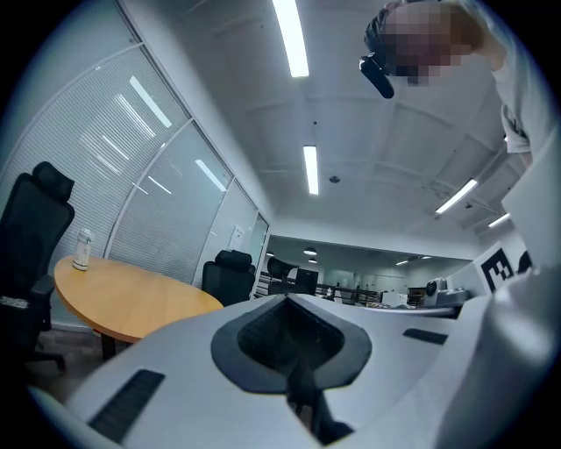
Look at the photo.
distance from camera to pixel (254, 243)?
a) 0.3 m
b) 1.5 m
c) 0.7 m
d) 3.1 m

d)

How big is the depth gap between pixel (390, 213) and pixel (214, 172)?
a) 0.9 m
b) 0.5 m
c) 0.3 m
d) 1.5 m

d)

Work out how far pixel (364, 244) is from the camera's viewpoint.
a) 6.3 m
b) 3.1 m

b)

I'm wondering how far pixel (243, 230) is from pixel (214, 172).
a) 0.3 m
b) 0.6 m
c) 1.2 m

c)

